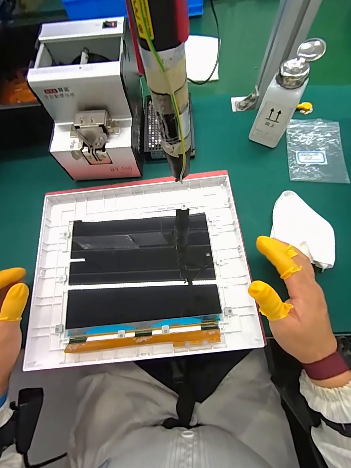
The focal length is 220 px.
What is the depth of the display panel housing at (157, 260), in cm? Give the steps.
Edge pixels: (27, 333), (264, 333)
Physical size ≈ 35.7 cm
Size in pixels = 264 − 27 = 237 px
Distance = focal length × physical size / size in pixels = 220 × 35.7 / 237 = 33.1 cm
